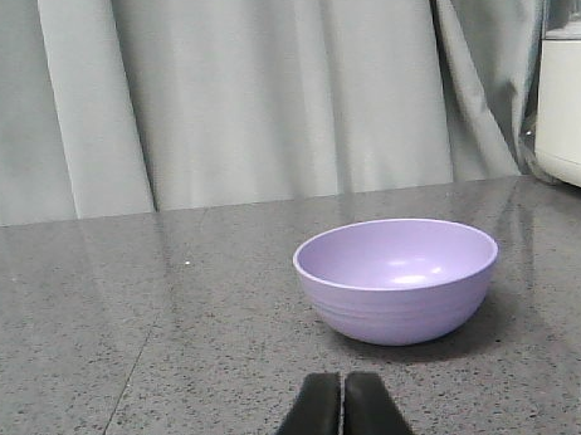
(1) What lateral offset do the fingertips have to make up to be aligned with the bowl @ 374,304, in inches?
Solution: Right by 0.8 in.
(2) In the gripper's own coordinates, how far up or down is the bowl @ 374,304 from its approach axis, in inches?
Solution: Down by 3.3 in.
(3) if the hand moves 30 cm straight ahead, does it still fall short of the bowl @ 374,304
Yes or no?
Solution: No.
